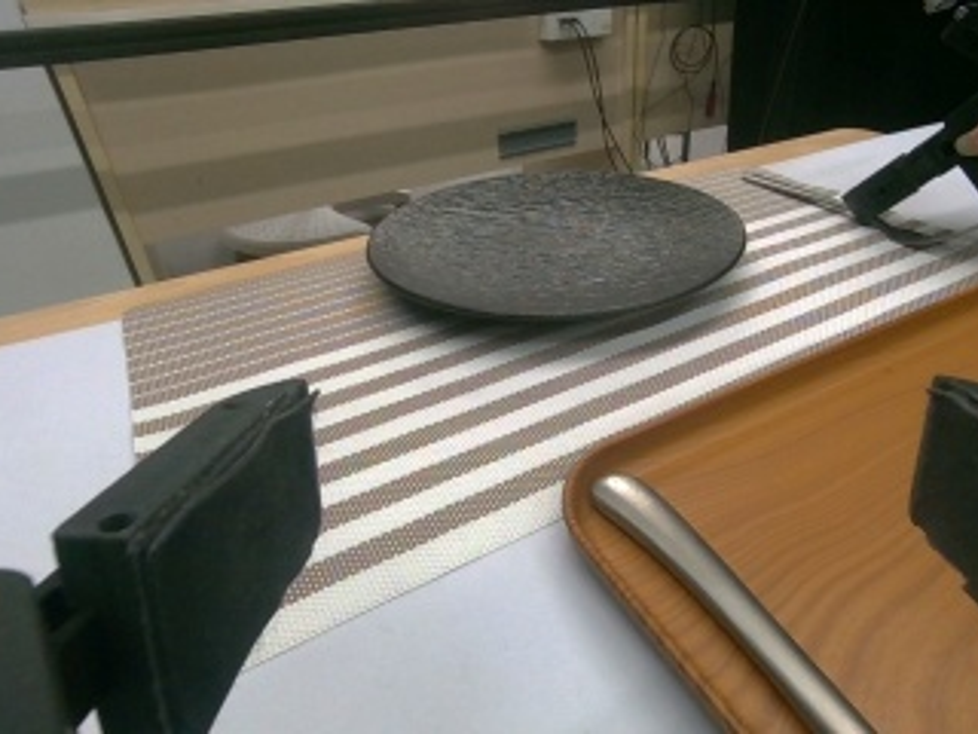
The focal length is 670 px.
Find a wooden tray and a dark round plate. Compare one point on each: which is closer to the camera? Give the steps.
Wooden tray: at (780, 463), depth ≈ 23.0 cm
Dark round plate: at (569, 246), depth ≈ 38.5 cm
Depths: 23.0 < 38.5
Closer to the camera: wooden tray
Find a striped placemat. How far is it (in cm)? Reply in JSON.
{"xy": [466, 405], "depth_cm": 27.0}
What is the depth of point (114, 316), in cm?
38.6
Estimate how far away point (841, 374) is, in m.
0.272
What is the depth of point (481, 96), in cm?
145.3
